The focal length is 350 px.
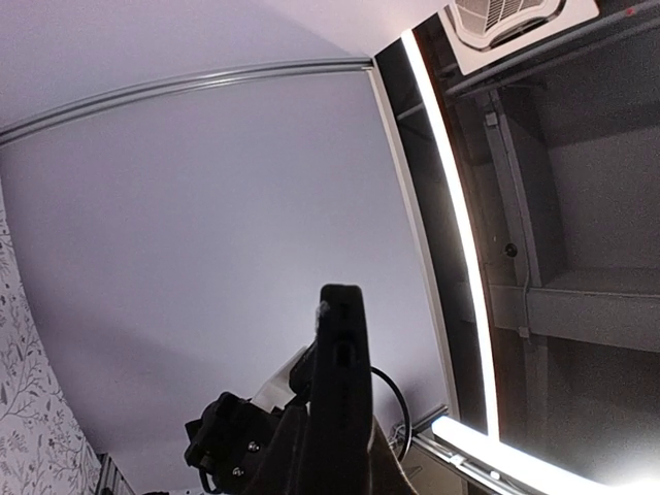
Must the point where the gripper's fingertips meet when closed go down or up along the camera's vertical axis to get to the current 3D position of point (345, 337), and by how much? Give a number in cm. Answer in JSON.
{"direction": "up", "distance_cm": 2.9}

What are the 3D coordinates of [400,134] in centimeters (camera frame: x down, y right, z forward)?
(-91.9, 62.9, 286.1)

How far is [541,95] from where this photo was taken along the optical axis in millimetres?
2083

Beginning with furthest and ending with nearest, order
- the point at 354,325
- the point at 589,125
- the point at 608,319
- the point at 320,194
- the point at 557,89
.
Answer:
1. the point at 557,89
2. the point at 589,125
3. the point at 608,319
4. the point at 320,194
5. the point at 354,325

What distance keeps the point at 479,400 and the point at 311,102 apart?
3048 millimetres

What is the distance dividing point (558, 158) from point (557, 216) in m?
0.429

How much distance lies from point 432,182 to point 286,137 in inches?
86.94

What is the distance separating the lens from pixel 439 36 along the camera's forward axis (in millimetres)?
2425

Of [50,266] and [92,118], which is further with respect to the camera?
[92,118]

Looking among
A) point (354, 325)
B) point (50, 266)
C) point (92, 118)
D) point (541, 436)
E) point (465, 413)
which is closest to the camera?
point (354, 325)

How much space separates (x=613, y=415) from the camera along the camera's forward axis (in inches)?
75.13

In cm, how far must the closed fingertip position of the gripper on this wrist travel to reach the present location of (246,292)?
67.2

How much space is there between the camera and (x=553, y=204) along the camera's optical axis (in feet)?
7.274

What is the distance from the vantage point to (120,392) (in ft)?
2.010

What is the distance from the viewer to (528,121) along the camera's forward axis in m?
2.140

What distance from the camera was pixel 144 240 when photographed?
0.653 metres

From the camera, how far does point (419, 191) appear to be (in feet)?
9.560

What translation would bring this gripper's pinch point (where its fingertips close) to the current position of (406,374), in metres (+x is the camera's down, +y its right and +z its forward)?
(0.316, 0.222, 0.823)

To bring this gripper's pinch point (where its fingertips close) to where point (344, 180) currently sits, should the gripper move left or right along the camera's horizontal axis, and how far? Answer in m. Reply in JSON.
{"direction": "right", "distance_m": 0.044}

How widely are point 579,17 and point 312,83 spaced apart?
1403 mm

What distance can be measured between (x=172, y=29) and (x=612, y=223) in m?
2.632

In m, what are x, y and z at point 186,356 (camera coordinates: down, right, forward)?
(0.241, -0.298, 0.681)

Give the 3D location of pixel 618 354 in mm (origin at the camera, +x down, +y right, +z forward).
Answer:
(812, 2120, 1862)

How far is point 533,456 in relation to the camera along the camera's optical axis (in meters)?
0.542

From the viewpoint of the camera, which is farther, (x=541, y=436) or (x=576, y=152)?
(x=541, y=436)

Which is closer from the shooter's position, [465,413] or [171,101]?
[171,101]

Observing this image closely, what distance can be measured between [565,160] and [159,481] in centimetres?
281.0
